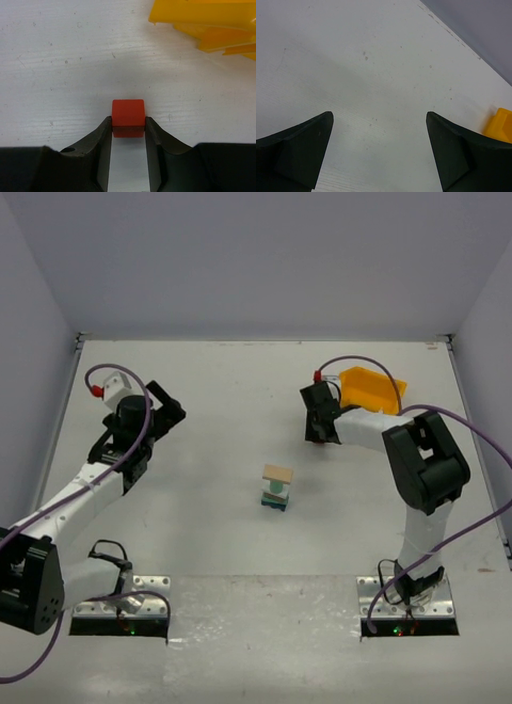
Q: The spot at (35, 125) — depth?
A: Around 15.6 cm.
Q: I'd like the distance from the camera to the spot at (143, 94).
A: Around 15.1 cm.
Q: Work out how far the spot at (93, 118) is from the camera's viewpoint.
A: Around 15.5 cm.
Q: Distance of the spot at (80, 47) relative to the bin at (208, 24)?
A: Around 10.5 cm.
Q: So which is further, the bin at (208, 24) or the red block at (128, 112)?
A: The red block.
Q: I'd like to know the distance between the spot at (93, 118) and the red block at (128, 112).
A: Around 3.9 cm.
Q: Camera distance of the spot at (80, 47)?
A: Around 14.2 cm.
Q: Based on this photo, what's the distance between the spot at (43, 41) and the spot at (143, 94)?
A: Around 10.4 cm.
